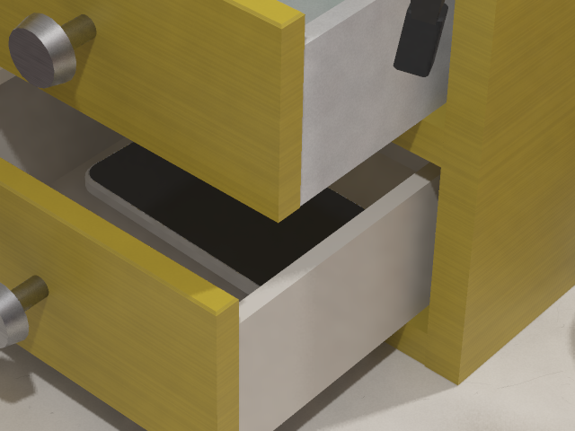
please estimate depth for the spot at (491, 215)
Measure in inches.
29.7 inches
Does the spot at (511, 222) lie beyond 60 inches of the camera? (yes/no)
no
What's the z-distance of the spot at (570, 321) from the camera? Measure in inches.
32.8 inches
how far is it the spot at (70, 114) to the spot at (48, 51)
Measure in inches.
7.1 inches
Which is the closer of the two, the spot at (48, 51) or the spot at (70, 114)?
the spot at (48, 51)
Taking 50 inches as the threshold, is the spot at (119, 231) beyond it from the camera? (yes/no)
no
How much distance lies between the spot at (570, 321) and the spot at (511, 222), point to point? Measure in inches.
3.2 inches
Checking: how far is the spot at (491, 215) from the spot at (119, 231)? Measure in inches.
5.9 inches
